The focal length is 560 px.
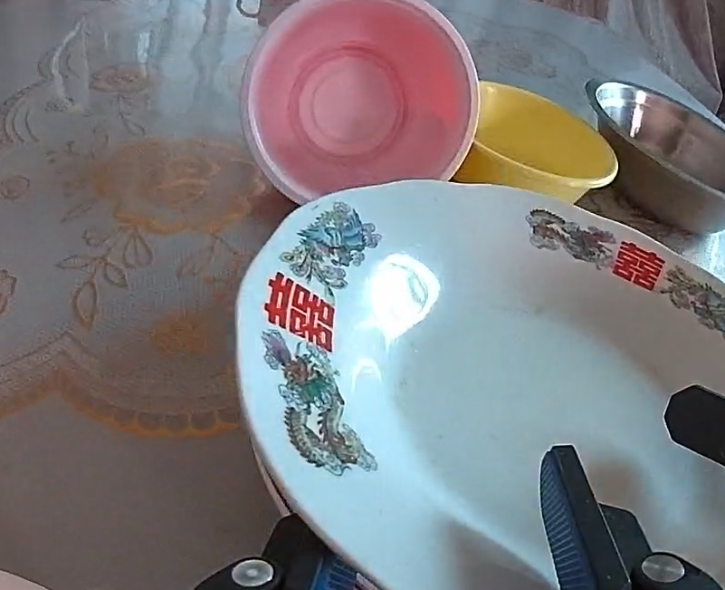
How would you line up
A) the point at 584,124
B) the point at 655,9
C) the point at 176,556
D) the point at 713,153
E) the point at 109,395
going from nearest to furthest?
the point at 176,556 → the point at 109,395 → the point at 584,124 → the point at 713,153 → the point at 655,9

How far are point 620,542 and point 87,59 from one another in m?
0.444

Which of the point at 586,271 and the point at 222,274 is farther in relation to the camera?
the point at 222,274

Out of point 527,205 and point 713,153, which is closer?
point 527,205

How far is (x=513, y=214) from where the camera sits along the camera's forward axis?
0.194 metres

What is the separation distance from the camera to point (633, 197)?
34.5 centimetres

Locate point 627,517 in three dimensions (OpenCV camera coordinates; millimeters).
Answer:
(46, 40, 84)

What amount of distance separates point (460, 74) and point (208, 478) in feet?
0.703

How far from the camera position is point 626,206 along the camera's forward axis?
1.141 ft

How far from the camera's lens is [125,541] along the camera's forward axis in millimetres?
148

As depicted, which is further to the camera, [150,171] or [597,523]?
[150,171]

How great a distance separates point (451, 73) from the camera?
0.865ft

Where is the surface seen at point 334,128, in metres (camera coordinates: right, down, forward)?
(-0.017, -0.091, 0.297)

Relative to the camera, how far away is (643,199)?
0.336m

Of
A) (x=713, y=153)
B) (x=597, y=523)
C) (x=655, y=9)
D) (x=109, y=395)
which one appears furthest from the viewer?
(x=655, y=9)

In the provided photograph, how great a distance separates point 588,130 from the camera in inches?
12.87

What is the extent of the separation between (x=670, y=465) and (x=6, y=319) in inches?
9.99

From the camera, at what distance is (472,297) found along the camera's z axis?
18.2 centimetres

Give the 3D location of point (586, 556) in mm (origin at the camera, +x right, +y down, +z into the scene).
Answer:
(34, 41, 75)

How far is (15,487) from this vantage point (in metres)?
0.150

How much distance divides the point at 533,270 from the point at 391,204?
5.5 cm

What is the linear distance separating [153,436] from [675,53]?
6.982 feet

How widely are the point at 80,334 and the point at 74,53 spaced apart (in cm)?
29.2
